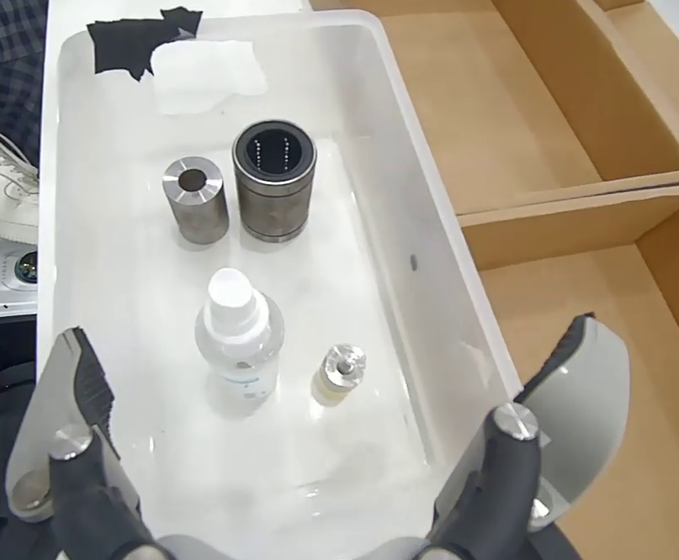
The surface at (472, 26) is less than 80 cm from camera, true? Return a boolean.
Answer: true
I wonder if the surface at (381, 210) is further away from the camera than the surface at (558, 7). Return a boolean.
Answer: false
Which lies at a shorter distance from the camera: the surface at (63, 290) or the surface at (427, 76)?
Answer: the surface at (63, 290)
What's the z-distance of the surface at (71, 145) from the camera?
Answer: 21.7 cm
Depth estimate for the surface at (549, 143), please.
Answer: 37.8 cm
